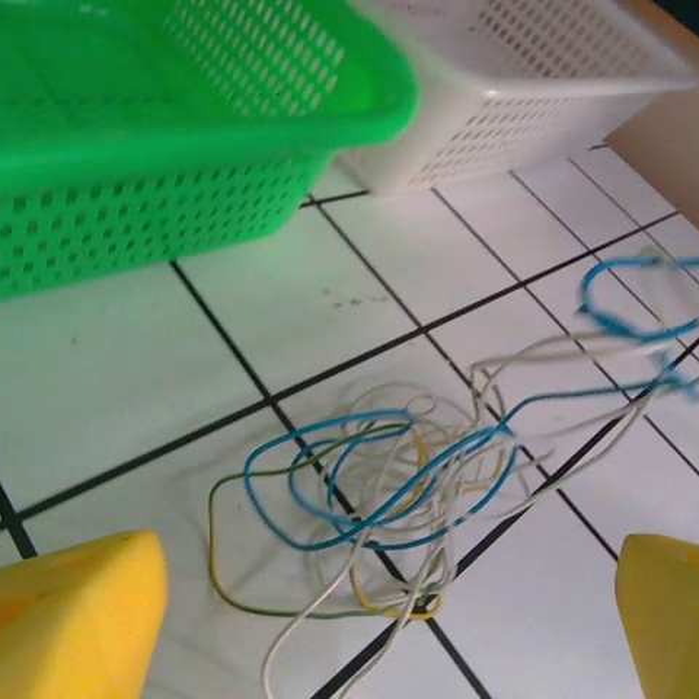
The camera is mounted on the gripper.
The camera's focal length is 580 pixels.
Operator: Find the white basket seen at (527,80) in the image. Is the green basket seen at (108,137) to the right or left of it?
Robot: left
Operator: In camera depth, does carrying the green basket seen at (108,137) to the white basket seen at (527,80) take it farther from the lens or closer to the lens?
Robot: farther
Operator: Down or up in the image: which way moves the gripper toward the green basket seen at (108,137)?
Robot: up
